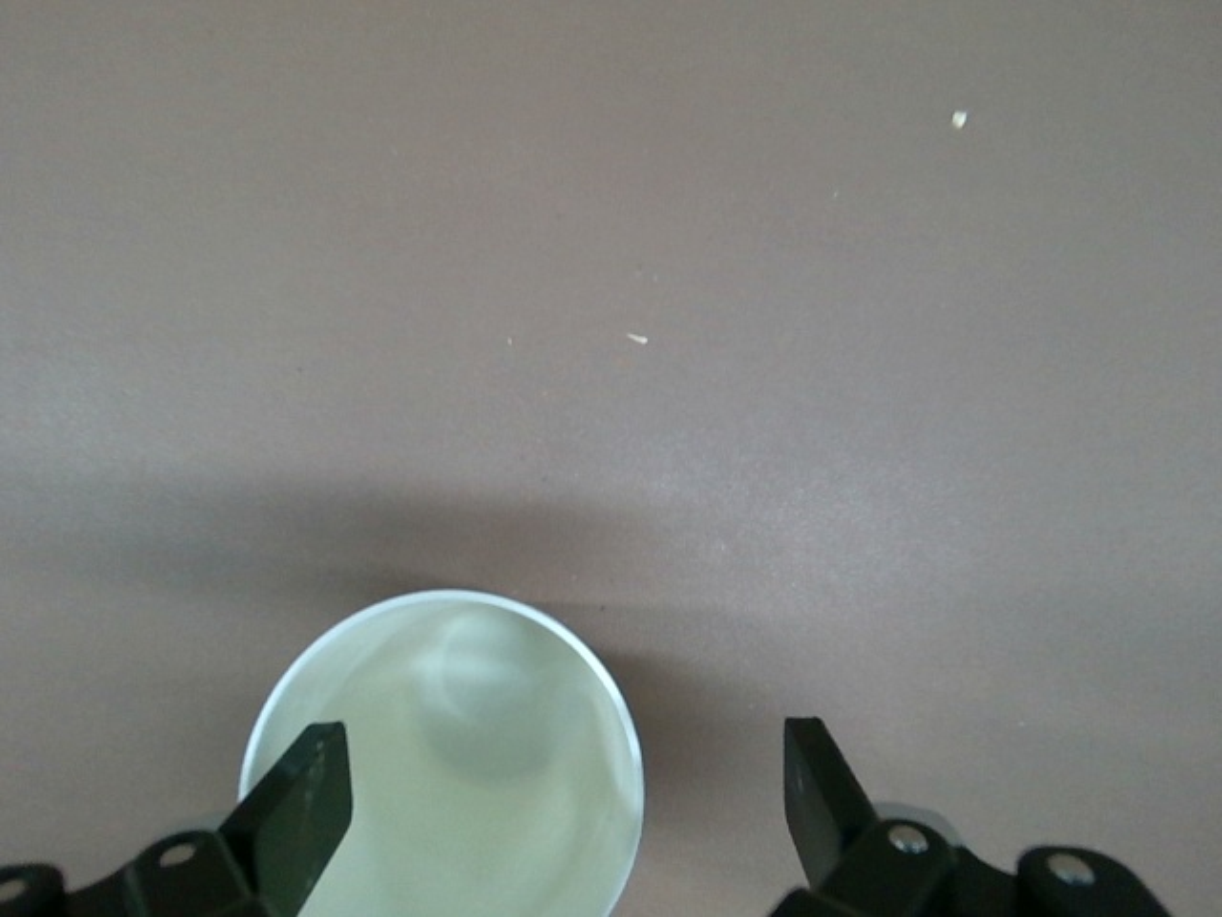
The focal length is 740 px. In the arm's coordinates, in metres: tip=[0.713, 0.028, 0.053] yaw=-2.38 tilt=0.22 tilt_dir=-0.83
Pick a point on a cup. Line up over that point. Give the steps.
Cup: pixel (493, 749)
Where the gripper would land: (575, 687)
Offset right in the picture: about -0.024 m
Offset up in the picture: about -0.018 m
Picture right, in the arm's axes = (cos(yaw), sin(yaw)) = (cos(-2.38), sin(-2.38)) = (-0.724, -0.690)
Picture up, in the arm's axes = (-sin(yaw), cos(yaw)) = (0.690, -0.724)
Move = offset right * picture right + offset up * picture up = -0.024 * (-0.724, -0.690) + (-0.018) * (0.690, -0.724) = (0.005, 0.030) m
New position = tip + move = (0.713, 0.028) + (0.005, 0.030) = (0.718, 0.058) m
Distance to move = sqrt(0.005^2 + 0.030^2) = 0.030 m
Lined up before moving (within 0.02 m)? 0.030 >= 0.02, so no
